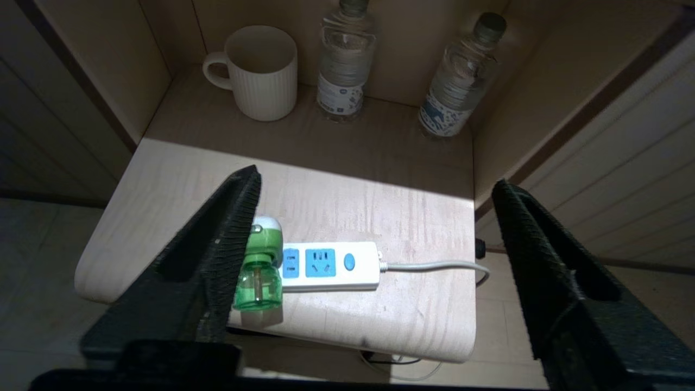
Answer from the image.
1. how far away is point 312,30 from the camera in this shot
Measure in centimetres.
48.7 cm
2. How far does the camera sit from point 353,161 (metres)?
0.514 m
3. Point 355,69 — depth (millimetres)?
454 mm
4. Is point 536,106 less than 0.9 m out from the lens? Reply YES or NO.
YES
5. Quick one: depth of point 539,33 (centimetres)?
43.2 cm
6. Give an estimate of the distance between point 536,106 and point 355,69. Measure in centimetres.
22.5 cm
